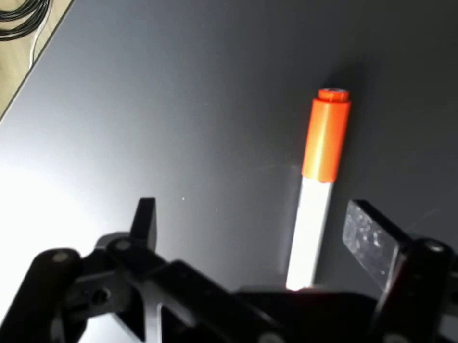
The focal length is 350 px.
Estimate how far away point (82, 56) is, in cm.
19.2
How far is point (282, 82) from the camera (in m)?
0.195
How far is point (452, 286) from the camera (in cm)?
9.2
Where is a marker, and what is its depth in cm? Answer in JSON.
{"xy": [317, 189], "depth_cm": 20.2}
